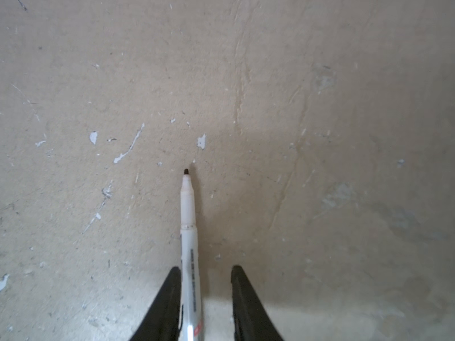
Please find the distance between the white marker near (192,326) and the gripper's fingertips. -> 32 mm.
